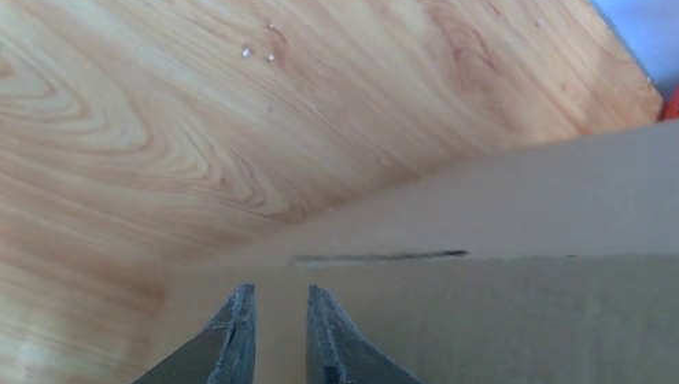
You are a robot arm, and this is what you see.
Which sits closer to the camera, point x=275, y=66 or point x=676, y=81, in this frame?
Point x=275, y=66.

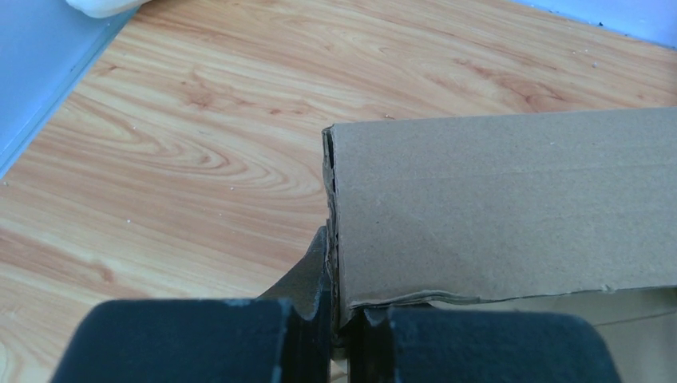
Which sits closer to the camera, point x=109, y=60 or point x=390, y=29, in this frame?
Point x=109, y=60.

